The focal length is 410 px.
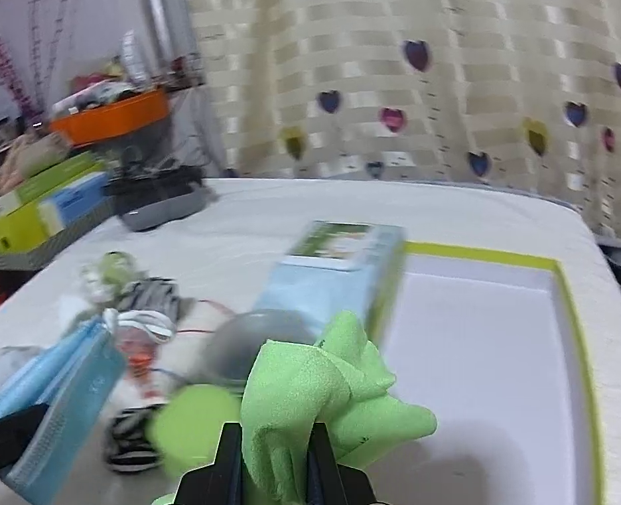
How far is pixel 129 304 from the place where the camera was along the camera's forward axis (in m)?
0.325

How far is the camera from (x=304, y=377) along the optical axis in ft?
0.364

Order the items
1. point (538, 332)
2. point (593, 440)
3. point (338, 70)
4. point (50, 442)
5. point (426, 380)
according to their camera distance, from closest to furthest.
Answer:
1. point (50, 442)
2. point (593, 440)
3. point (426, 380)
4. point (538, 332)
5. point (338, 70)

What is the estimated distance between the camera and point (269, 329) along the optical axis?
24.9 cm

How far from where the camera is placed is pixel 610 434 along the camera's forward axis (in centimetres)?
19.9

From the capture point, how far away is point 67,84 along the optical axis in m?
0.830

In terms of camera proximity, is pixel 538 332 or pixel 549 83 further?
pixel 549 83

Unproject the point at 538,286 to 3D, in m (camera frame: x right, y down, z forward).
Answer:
(0.210, 0.021, 0.335)

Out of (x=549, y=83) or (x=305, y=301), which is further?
(x=549, y=83)

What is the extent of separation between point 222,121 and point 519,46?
577 mm

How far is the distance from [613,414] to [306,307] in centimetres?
23.8

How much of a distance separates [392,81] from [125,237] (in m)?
0.554

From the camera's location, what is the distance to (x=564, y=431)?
210 millimetres

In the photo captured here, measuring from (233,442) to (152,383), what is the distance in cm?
20.7

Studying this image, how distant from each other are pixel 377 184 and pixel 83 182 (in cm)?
52.1

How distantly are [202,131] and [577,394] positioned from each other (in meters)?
0.930

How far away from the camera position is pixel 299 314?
0.278 metres

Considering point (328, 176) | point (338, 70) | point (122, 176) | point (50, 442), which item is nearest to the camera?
point (50, 442)

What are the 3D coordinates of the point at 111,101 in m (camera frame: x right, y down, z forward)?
(-0.432, -0.362, 0.806)

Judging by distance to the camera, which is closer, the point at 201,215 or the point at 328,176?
the point at 201,215

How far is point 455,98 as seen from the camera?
66.9cm

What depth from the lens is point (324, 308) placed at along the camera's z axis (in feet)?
0.907

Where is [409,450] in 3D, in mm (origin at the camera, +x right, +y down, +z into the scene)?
(62, 115, 218)
